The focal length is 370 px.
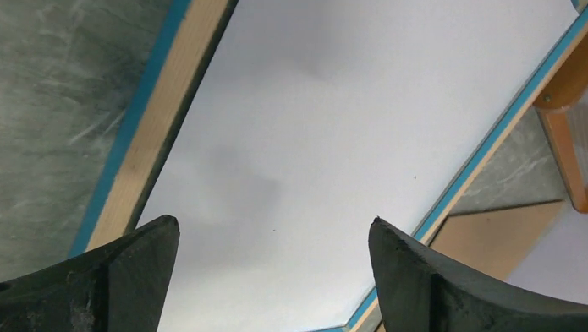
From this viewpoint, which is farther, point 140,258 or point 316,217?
point 316,217

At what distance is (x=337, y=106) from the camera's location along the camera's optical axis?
251 mm

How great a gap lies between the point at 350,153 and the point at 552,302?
0.717ft

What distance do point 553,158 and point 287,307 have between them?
0.453 m

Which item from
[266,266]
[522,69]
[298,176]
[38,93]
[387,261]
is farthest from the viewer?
[522,69]

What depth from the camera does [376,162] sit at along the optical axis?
31.0 cm

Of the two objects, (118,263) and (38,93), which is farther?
(38,93)

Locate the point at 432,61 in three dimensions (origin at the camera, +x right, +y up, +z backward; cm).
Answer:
(10.4, 7.9, -27.9)

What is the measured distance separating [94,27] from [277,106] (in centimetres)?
10.6

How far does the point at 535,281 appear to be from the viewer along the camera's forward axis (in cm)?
80.6

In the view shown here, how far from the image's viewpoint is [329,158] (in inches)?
10.80

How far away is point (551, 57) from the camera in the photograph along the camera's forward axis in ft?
1.128

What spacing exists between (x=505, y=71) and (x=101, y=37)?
1.092 feet

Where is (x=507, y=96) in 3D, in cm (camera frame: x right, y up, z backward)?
(20.7, 6.7, -36.0)

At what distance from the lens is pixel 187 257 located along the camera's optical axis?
0.252 m

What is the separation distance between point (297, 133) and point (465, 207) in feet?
1.027

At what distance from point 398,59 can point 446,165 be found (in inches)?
6.31

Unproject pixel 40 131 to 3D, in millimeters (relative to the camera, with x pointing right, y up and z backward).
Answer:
(-115, 16, -162)

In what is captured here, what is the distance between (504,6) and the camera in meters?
0.289

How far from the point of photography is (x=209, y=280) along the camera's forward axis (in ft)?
0.907

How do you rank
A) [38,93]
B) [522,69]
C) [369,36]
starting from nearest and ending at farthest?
[38,93] → [369,36] → [522,69]

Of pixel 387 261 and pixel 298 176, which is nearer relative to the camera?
pixel 387 261

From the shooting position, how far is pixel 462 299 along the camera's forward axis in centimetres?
7.1
